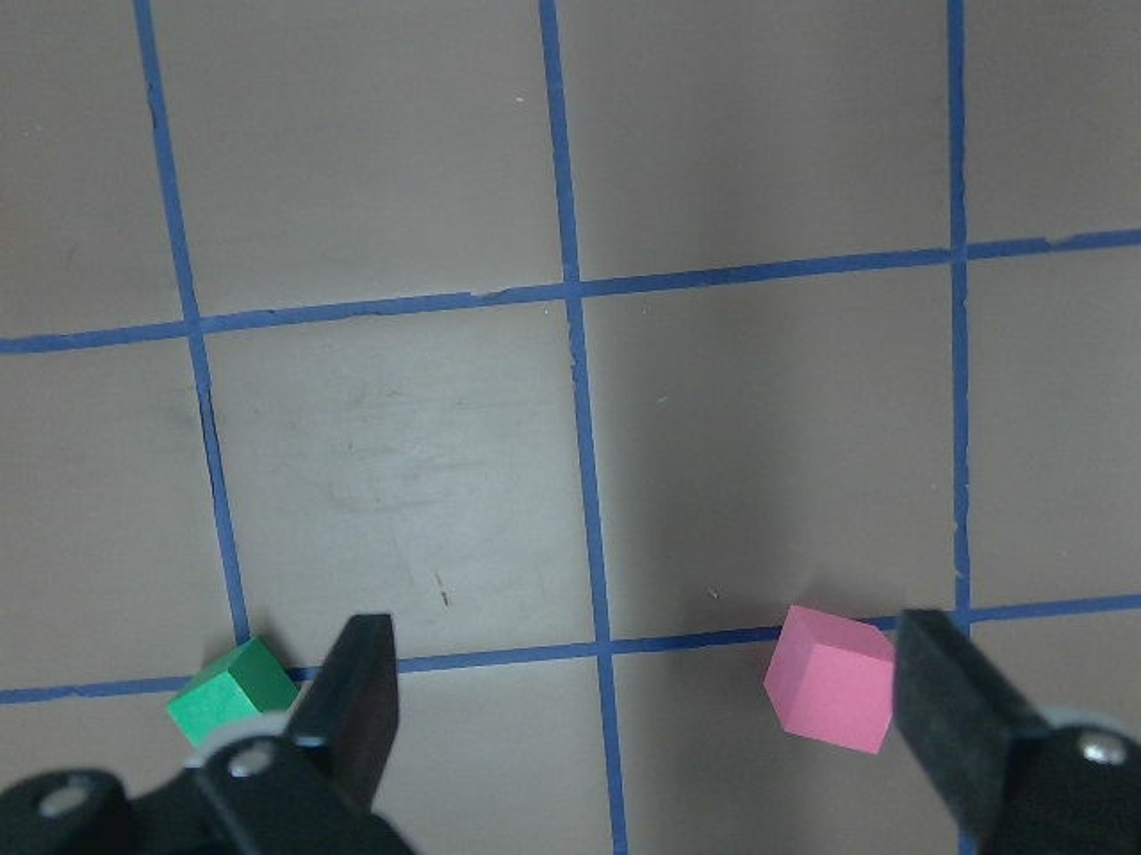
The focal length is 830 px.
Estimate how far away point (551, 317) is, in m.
0.519
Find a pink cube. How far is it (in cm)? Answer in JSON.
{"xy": [833, 677], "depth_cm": 49.1}
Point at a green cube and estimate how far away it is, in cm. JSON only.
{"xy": [230, 693], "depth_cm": 51.1}
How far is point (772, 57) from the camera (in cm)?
49.1
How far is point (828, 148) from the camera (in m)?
0.500
